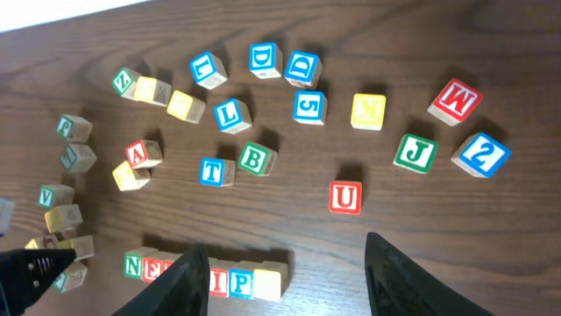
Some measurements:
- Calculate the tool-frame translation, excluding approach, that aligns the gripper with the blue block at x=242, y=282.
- 4.0 centimetres to the left, then 18.4 centimetres down
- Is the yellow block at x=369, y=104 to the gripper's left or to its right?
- right
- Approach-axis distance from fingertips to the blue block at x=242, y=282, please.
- 15.5 centimetres
